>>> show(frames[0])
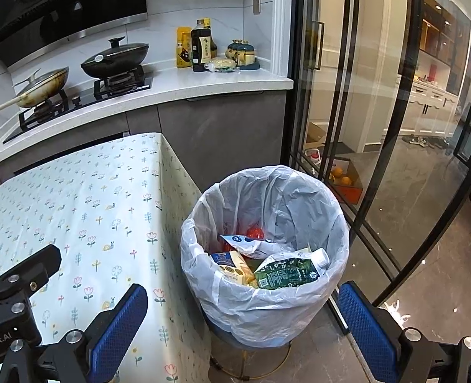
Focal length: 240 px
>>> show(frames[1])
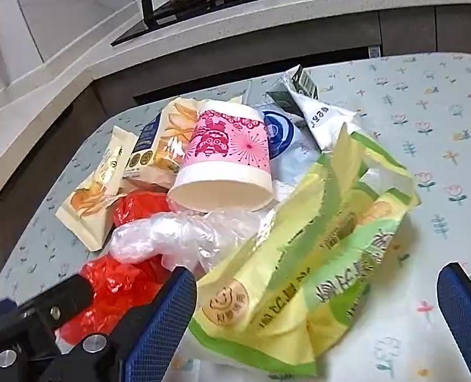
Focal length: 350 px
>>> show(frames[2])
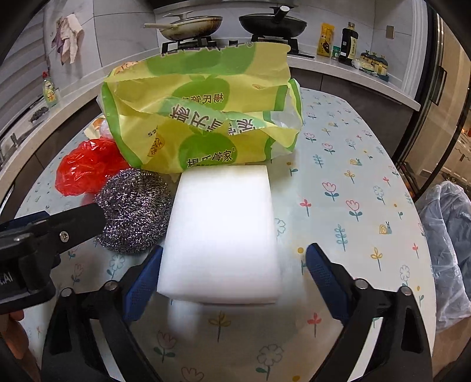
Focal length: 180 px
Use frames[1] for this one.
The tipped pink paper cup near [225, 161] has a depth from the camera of 26.1 cm.
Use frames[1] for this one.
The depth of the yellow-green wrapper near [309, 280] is 15.8 cm.
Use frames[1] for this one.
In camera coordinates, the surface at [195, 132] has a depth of 28.7 cm.
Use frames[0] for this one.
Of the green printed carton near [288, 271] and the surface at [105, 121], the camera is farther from the surface at [105, 121].
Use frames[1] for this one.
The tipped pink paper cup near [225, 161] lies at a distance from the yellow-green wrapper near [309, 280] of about 12.7 cm.
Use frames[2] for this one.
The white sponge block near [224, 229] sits 11.0 cm from the camera.
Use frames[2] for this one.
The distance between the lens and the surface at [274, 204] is 15.8 cm.
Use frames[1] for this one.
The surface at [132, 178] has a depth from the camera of 33.7 cm.
